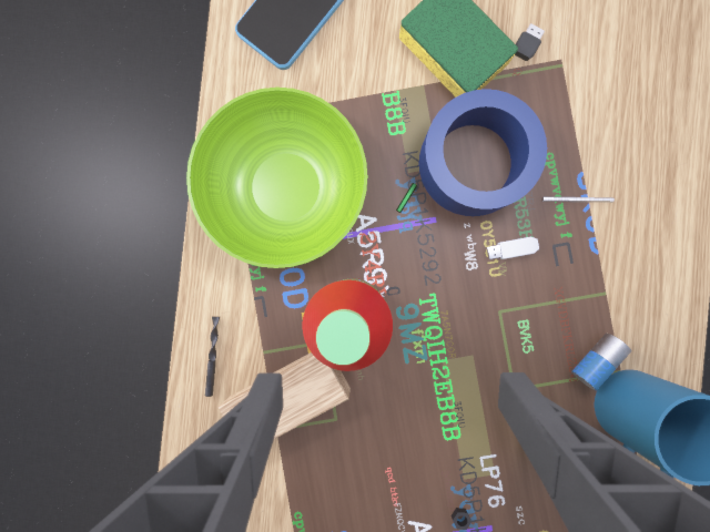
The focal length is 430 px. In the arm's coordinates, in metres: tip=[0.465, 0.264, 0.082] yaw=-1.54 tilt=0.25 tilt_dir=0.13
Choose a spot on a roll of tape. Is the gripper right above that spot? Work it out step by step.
Roll of tape: pixel (511, 131)
Spot straight below the gripper: (377, 326)
Offset right in the image ≈ 0.129 m
Offset up in the image ≈ 0.167 m
Image right, in the arm's axes = (cos(yaw), sin(yaw)) = (cos(-1.54), sin(-1.54)) = (0.031, -1.000)
Image up, in the arm's axes = (-sin(yaw), cos(yaw)) = (1.000, 0.031)
Move = offset right · image right + offset up · image up = 0.129 · (0.031, -1.000) + 0.167 · (1.000, 0.031) = (0.171, -0.124) m
Goal = tip + move = (0.465, 0.264) + (0.171, -0.124) = (0.636, 0.140) m
Length of the move = √(0.171² + (-0.124)²) = 0.211 m
Lined up (within 0.02 m)? 0.211 ≥ 0.02, so no
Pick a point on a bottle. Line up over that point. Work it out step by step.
Bottle: pixel (347, 326)
Spot straight below the gripper: (377, 326)
Offset right in the image ≈ -0.018 m
Offset up in the image ≈ 0.005 m
Image right, in the arm's axes = (cos(yaw), sin(yaw)) = (cos(-1.54), sin(-1.54)) = (0.031, -1.000)
Image up, in the arm's axes = (-sin(yaw), cos(yaw)) = (1.000, 0.031)
Move = offset right · image right + offset up · image up = -0.018 · (0.031, -1.000) + 0.005 · (1.000, 0.031) = (0.004, 0.018) m
Goal = tip + move = (0.465, 0.264) + (0.004, 0.018) = (0.469, 0.282) m
Length of the move = √(0.004² + 0.018²) = 0.018 m
Lined up already (within 0.02 m)? 0.018 < 0.02, so yes
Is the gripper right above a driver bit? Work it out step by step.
Driver bit: pixel (406, 197)
Spot straight below the gripper: (377, 326)
Offset right in the image ≈ 0.032 m
Offset up in the image ≈ 0.109 m
Image right, in the arm's axes = (cos(yaw), sin(yaw)) = (cos(-1.54), sin(-1.54)) = (0.031, -1.000)
Image up, in the arm's axes = (-sin(yaw), cos(yaw)) = (1.000, 0.031)
Move = offset right · image right + offset up · image up = 0.032 · (0.031, -1.000) + 0.109 · (1.000, 0.031) = (0.110, -0.029) m
Goal = tip + move = (0.465, 0.264) + (0.110, -0.029) = (0.575, 0.235) m
Length of the move = √(0.110² + (-0.029)²) = 0.114 m
Lined up (within 0.02 m)? 0.114 ≥ 0.02, so no
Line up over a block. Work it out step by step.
Block: pixel (302, 392)
Spot straight below the gripper: (377, 326)
Offset right in the image ≈ -0.067 m
Offset up in the image ≈ -0.074 m
Image right, in the arm's axes = (cos(yaw), sin(yaw)) = (cos(-1.54), sin(-1.54)) = (0.031, -1.000)
Image up, in the arm's axes = (-sin(yaw), cos(yaw)) = (1.000, 0.031)
Move = offset right · image right + offset up · image up = -0.067 · (0.031, -1.000) + (-0.074) · (1.000, 0.031) = (-0.076, 0.065) m
Goal = tip + move = (0.465, 0.264) + (-0.076, 0.065) = (0.389, 0.329) m
Length of the move = √((-0.076)² + 0.065²) = 0.100 m
Lined up already (within 0.02 m)? 0.100 ≥ 0.02, so no
